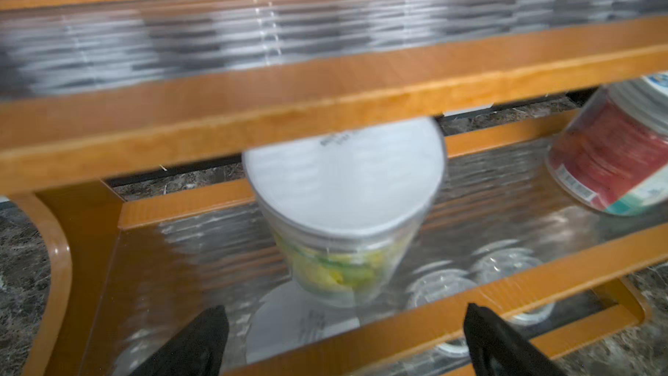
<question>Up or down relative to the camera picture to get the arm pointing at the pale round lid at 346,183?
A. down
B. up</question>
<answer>B</answer>
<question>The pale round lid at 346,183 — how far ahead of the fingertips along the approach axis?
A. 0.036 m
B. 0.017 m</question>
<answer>B</answer>
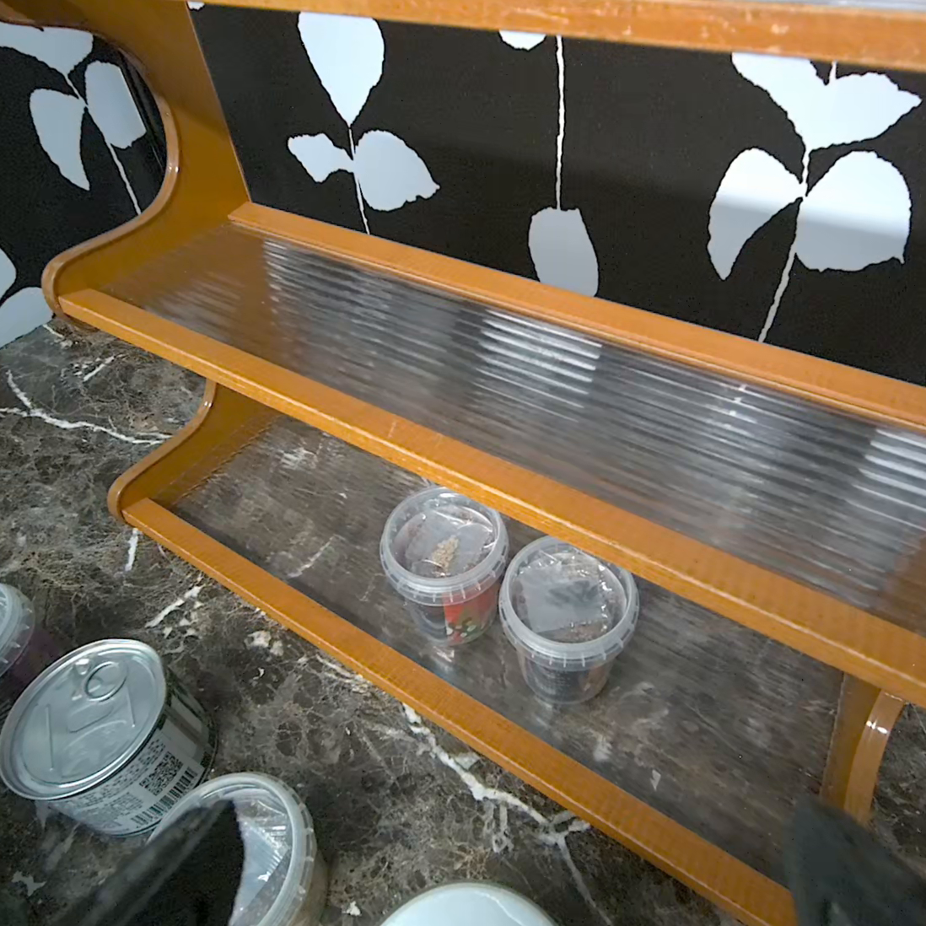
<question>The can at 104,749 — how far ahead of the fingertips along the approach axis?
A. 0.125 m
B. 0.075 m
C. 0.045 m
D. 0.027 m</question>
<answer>A</answer>
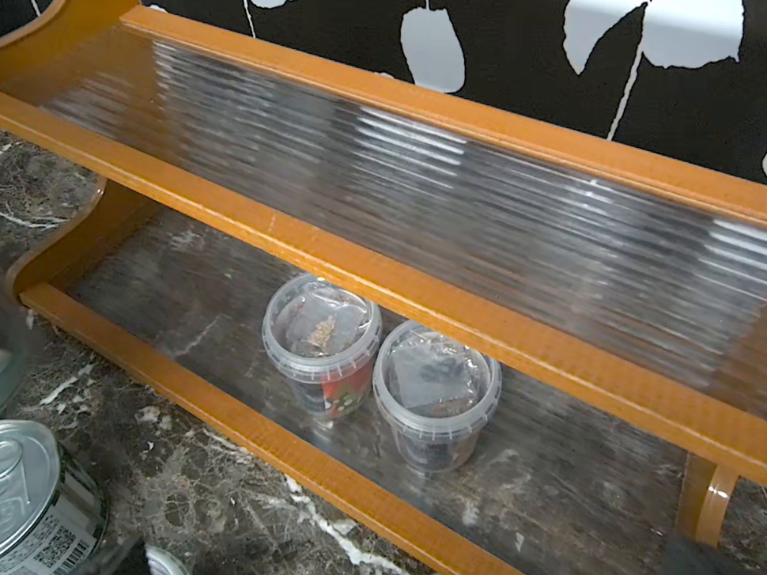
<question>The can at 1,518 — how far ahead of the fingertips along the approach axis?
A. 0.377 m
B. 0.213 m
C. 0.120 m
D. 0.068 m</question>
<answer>C</answer>
